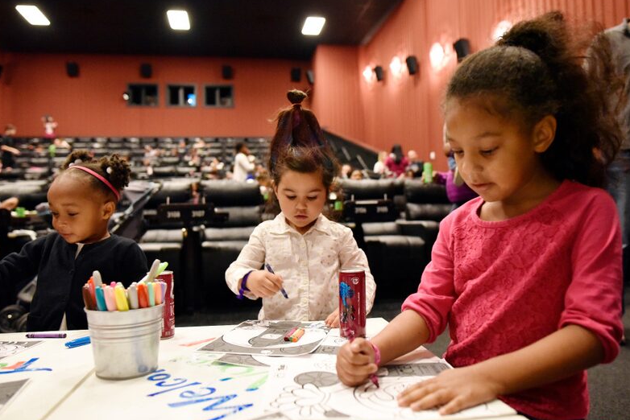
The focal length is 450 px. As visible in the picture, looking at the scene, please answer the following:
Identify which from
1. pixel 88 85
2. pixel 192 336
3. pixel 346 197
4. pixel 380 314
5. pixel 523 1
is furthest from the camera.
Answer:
pixel 88 85

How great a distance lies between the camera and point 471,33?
7296mm

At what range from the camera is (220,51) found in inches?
545

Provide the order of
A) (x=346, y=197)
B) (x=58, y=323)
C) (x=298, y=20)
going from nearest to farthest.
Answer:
(x=58, y=323) < (x=346, y=197) < (x=298, y=20)

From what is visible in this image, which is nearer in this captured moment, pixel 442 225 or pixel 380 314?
pixel 442 225

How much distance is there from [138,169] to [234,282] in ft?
26.8

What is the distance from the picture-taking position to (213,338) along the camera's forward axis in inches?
36.3

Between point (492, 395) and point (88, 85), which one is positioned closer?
point (492, 395)

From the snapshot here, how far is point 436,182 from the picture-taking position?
4.22 meters

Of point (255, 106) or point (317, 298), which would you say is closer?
point (317, 298)

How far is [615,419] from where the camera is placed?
154 centimetres

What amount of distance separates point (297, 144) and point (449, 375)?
1.01 meters

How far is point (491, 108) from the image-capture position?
73 centimetres

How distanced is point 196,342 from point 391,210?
2918 millimetres

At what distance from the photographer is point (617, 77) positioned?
82 centimetres

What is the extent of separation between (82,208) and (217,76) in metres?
14.3

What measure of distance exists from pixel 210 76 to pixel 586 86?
1497 centimetres

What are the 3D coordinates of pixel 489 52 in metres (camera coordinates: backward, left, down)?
(-0.78, -0.30, -0.27)

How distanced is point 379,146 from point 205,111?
6.11m

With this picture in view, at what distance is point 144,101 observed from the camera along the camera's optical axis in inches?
574

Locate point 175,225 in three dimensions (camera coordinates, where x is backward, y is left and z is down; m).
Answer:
(-4.04, 1.25, 0.14)

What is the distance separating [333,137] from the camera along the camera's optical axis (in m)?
12.8

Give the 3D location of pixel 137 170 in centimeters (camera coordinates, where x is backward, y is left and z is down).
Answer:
(-861, 338, -76)
